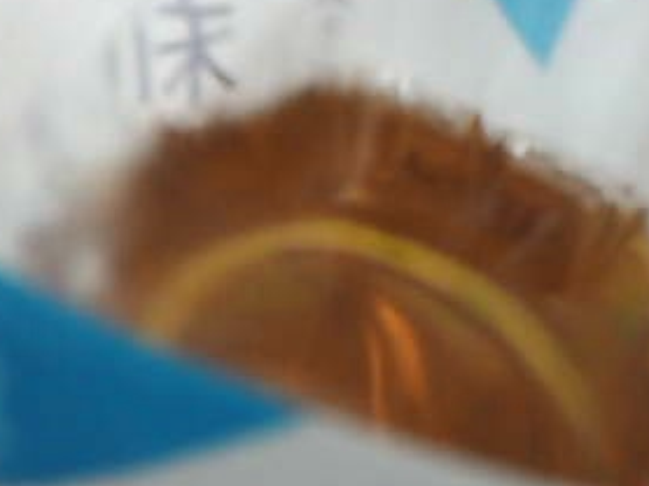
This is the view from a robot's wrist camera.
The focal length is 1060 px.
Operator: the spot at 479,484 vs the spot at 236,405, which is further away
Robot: the spot at 236,405
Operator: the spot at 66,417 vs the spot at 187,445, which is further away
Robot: the spot at 66,417
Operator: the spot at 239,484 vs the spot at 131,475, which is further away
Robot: the spot at 239,484
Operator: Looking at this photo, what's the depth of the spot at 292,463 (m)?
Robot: 0.146 metres
